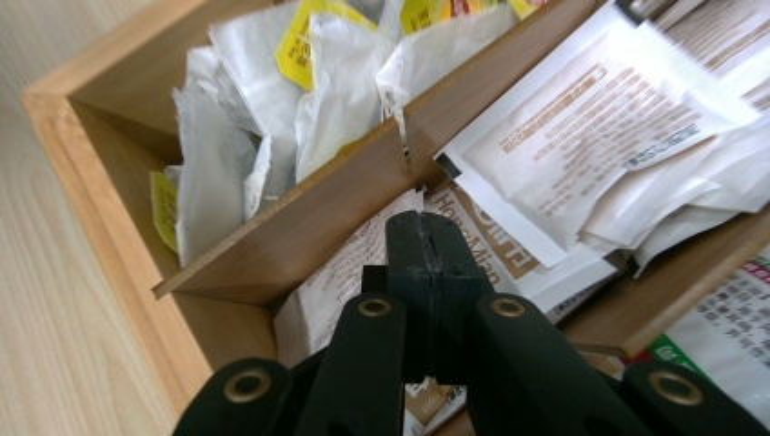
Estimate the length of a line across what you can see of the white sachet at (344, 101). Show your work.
Real span ≈ 2.3 cm
Endpoints: (305, 96), (378, 107)
Span in the image = √((378 - 305)² + (107 - 96)²) = 74 px
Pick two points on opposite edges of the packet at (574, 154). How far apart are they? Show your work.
Real span ≈ 6.6 cm
Endpoints: (498, 222), (686, 56)
Span in the image = √((686 - 498)² + (222 - 56)²) = 251 px
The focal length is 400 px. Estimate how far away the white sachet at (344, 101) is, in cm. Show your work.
Distance from the camera = focal length × real span / span in the image = 400 × 2.3 / 74 = 12.4 cm
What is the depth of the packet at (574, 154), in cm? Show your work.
Distance from the camera = focal length × real span / span in the image = 400 × 6.6 / 251 = 10.5 cm
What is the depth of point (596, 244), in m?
0.100
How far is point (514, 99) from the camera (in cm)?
12.0
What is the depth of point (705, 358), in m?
0.095
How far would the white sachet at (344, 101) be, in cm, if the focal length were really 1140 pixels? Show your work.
Distance from the camera = focal length × real span / span in the image = 1140 × 2.3 / 74 = 35.4 cm
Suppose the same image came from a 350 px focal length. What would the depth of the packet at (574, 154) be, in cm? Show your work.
Distance from the camera = focal length × real span / span in the image = 350 × 6.6 / 251 = 9.2 cm
